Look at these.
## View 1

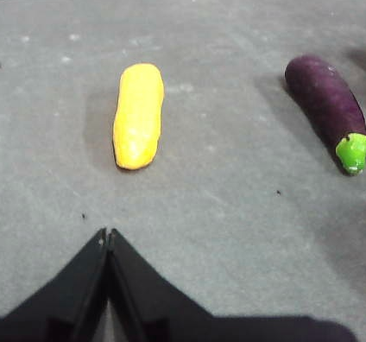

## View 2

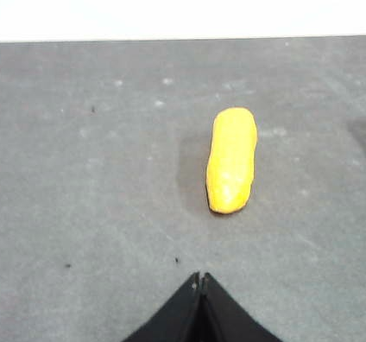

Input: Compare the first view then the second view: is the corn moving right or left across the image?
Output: Right
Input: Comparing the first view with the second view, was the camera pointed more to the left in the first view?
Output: No
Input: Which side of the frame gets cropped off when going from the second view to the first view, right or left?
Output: Left
